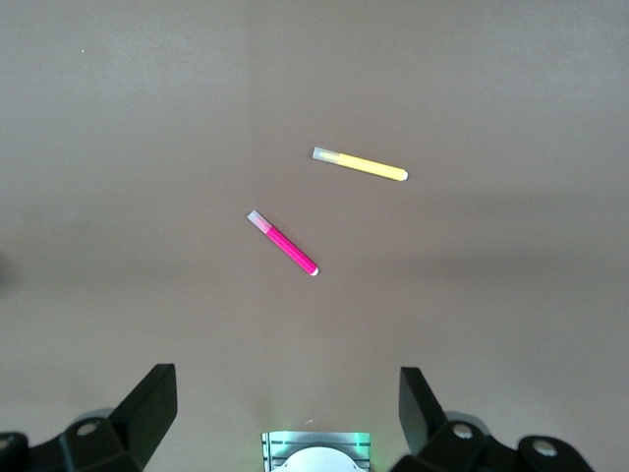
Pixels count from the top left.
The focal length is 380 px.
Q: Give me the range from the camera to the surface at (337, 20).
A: The surface at (337, 20) appears at a camera distance of 46.9 cm.
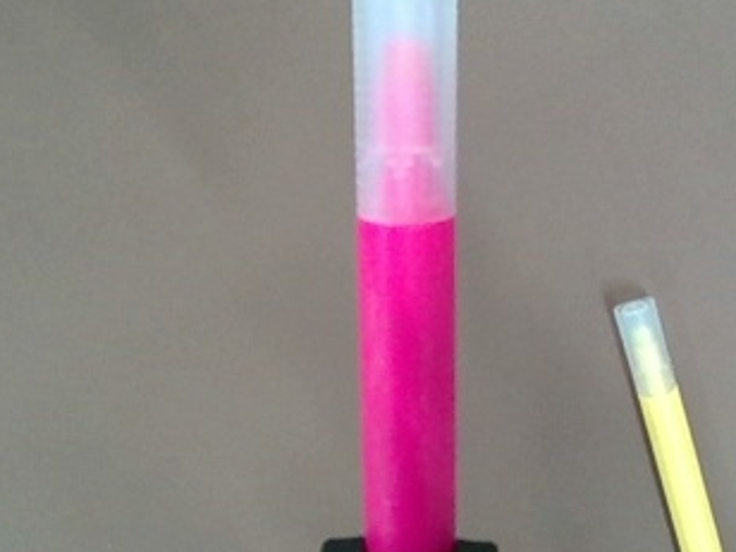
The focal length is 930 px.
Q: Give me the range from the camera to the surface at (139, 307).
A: The surface at (139, 307) appears at a camera distance of 37.3 cm.
